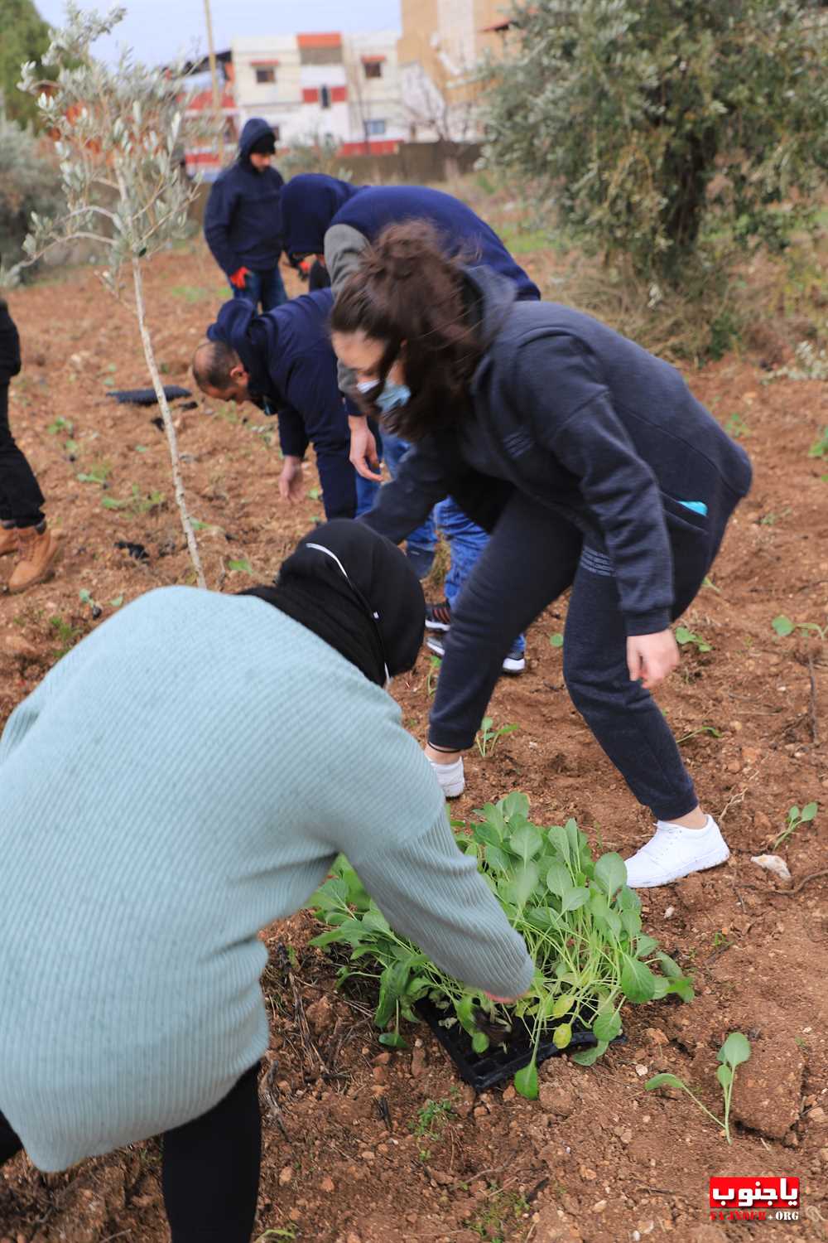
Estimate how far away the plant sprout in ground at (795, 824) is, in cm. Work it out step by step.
Edges: (773, 842), (818, 810)
Actual span: about 14.5 cm
Apparent span = sqrt((818 - 773)^2 + (842 - 810)^2) = 55 px
Focal length: about 1000 px
Distance = focal length * actual span / apparent span = 1000 * 14.5 / 55 = 263.6 cm
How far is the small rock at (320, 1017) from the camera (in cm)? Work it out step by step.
Edges: (313, 1002), (329, 1031)
Actual span: about 7.3 cm
Apparent span = sqrt((329 - 313)^2 + (1031 - 1002)^2) = 33 px
Distance = focal length * actual span / apparent span = 1000 * 7.3 / 33 = 221.2 cm
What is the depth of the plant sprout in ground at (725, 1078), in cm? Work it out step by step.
Edges: (644, 1083), (732, 1139)
Actual span: about 19.9 cm
Apparent span = sqrt((732 - 644)^2 + (1139 - 1083)^2) = 104 px
Distance = focal length * actual span / apparent span = 1000 * 19.9 / 104 = 191.3 cm
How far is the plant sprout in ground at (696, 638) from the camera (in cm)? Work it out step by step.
Edges: (675, 631), (711, 651)
Actual span: about 14.5 cm
Apparent span = sqrt((711 - 675)^2 + (651 - 631)^2) = 41 px
Distance = focal length * actual span / apparent span = 1000 * 14.5 / 41 = 353.7 cm
